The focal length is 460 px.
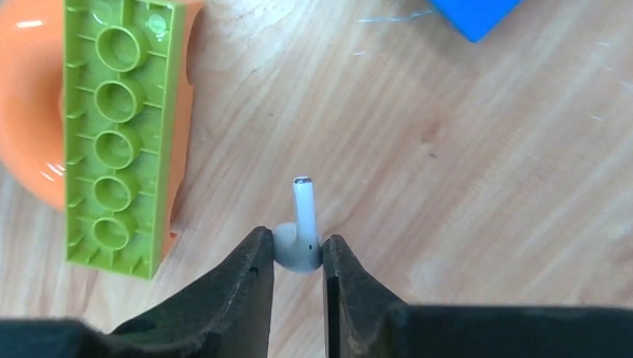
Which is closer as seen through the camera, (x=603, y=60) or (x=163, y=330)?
(x=163, y=330)

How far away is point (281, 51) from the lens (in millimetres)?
163

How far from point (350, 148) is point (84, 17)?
0.097 meters

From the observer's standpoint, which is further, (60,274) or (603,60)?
(60,274)

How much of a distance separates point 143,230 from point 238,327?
0.264ft

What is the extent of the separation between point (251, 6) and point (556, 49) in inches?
4.11

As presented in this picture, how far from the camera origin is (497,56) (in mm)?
159

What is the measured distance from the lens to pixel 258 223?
0.193 metres

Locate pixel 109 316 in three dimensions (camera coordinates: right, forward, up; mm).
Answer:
(-100, 220, -66)

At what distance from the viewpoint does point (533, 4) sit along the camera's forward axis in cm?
15.1

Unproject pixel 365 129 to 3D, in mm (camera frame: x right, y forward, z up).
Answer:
(18, 173, 18)

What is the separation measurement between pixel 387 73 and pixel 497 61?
0.038 metres

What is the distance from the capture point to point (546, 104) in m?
0.165

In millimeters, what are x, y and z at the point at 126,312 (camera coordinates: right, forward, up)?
(-91, 218, -64)

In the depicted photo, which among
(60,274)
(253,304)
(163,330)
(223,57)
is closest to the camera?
(163,330)

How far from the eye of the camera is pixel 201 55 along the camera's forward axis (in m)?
0.166

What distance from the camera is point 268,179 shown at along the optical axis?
184 mm

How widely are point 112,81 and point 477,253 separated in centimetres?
15.1

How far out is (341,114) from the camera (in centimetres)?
17.1

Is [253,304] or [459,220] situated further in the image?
[459,220]

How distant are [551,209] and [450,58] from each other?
74 millimetres

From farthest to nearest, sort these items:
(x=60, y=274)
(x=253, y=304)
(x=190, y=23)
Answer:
(x=60, y=274) → (x=190, y=23) → (x=253, y=304)

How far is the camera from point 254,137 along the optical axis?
0.581 feet
